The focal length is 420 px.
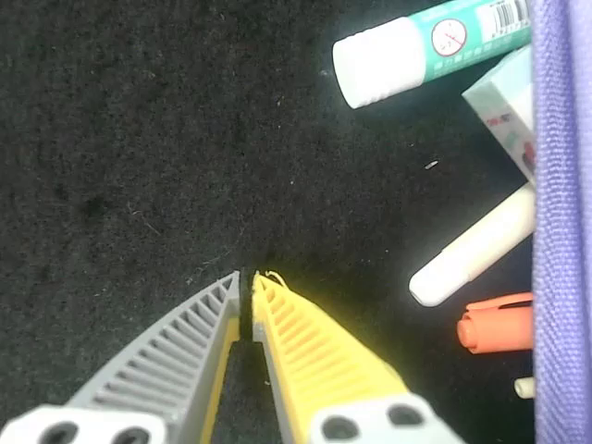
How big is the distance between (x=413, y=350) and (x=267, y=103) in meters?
0.10

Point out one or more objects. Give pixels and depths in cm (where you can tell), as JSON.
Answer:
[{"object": "eraser", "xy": [505, 98], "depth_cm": 14.0}, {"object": "white marker", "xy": [472, 264], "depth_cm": 13.9}, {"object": "green-labelled glue stick", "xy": [435, 45]}, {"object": "orange pen", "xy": [495, 324], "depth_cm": 13.7}]

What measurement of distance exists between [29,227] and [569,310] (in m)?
0.19

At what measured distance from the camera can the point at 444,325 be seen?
14.7cm

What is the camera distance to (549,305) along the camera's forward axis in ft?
0.45

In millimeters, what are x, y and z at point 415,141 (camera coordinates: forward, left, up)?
(154, -44, 30)

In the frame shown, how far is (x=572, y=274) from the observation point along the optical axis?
135mm

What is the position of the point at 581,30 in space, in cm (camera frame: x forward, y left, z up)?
(13.7, -9.5, 6.3)

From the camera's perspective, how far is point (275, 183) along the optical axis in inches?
6.05

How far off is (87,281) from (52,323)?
0.02 metres

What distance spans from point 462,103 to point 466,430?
11.6 centimetres

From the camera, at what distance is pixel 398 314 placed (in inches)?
5.83

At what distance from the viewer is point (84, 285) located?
6.12 inches

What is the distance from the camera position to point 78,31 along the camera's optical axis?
16.6cm

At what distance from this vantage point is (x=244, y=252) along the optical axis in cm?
15.3
